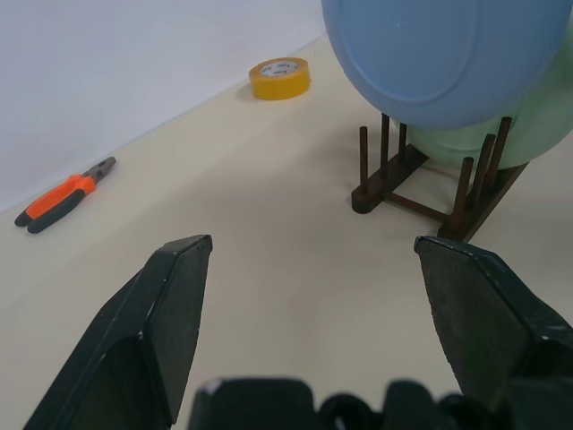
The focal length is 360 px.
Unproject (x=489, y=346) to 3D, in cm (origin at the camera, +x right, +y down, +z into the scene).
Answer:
(4.0, 2.6, 6.9)

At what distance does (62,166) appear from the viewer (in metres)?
0.492

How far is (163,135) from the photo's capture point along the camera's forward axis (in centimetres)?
54.9

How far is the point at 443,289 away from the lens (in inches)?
3.45

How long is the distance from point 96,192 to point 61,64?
0.558ft

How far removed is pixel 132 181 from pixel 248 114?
0.208 meters

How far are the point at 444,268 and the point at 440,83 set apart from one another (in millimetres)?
168

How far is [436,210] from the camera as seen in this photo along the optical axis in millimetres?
341

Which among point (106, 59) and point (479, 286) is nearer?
point (479, 286)

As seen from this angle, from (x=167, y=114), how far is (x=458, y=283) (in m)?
0.587

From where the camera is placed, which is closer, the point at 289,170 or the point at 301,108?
the point at 289,170

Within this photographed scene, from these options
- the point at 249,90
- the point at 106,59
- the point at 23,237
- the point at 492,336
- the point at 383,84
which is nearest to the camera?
the point at 492,336

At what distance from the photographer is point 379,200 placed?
35.3 cm

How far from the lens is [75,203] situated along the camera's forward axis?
437mm

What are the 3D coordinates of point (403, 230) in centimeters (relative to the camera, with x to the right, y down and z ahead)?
(10.9, 1.3, 32.8)

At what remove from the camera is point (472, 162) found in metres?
0.239

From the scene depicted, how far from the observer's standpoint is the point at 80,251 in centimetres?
37.5
